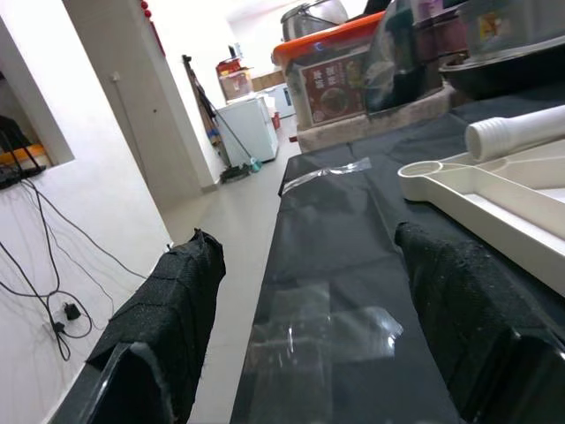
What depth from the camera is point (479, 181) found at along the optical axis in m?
0.430

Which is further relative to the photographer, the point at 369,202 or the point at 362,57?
the point at 362,57

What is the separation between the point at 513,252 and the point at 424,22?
1.084m

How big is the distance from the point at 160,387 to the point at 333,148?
0.826 meters

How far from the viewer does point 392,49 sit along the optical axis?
115.0 cm

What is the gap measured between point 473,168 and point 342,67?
32.69 inches

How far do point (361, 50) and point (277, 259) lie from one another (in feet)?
3.072

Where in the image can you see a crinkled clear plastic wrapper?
(327,329)

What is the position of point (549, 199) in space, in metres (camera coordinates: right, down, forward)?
(0.235, -0.014, 0.325)

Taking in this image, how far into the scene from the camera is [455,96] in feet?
3.365

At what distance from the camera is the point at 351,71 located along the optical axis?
3.797ft

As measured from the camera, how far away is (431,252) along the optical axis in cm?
8.8

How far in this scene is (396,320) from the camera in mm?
285

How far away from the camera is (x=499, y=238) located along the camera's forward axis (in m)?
0.320

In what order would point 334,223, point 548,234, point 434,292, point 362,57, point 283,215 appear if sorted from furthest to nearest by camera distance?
point 362,57 > point 283,215 > point 334,223 > point 548,234 > point 434,292

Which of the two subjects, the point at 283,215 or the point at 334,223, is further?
the point at 283,215

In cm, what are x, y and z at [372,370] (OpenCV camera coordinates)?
(5.7, 10.7, 24.7)

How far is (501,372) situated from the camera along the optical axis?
0.064 m
